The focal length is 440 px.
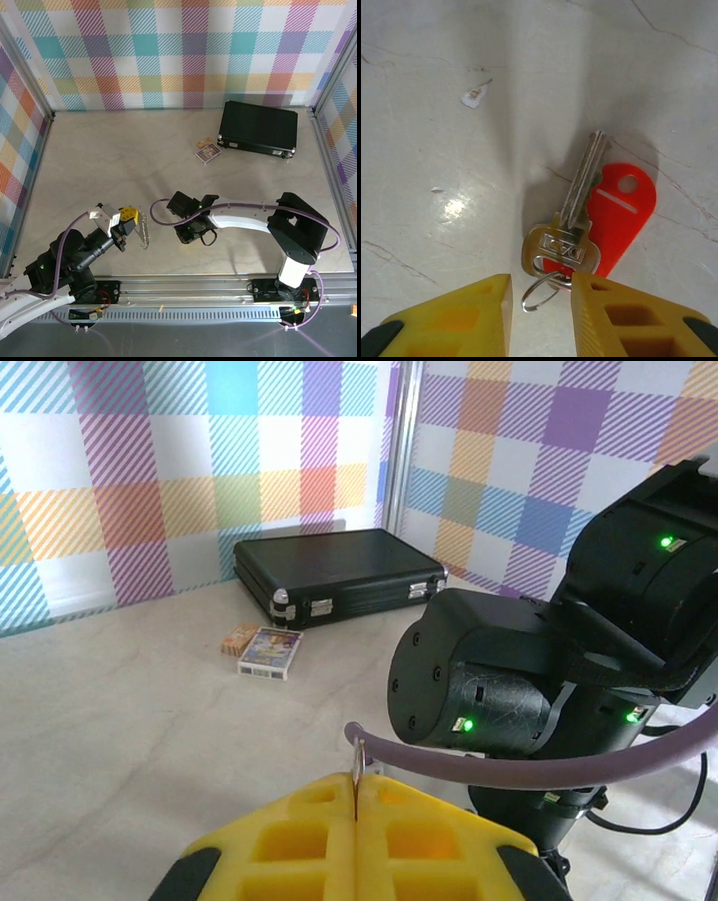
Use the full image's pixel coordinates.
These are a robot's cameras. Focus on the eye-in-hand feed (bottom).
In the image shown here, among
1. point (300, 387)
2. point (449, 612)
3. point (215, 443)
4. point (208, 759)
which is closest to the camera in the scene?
point (449, 612)

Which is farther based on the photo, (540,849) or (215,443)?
(215,443)

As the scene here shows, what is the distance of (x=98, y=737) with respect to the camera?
1.390 feet

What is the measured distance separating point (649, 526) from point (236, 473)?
65.6 centimetres

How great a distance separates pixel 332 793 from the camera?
0.08m

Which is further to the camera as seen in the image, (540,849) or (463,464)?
(463,464)

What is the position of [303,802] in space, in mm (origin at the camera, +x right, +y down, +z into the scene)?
(-9, 30, 78)

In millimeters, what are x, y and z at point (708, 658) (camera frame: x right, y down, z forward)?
(134, 10, 165)

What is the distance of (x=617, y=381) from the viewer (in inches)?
25.63

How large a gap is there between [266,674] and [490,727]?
38.3cm

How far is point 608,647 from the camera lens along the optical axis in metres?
0.19

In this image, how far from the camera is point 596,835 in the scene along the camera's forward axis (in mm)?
379

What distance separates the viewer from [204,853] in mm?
63

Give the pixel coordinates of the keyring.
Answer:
[357, 768]

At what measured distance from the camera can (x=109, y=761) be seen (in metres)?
0.40

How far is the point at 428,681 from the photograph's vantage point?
0.610 ft

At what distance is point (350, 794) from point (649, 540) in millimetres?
179

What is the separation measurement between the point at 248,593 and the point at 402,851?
67.0cm
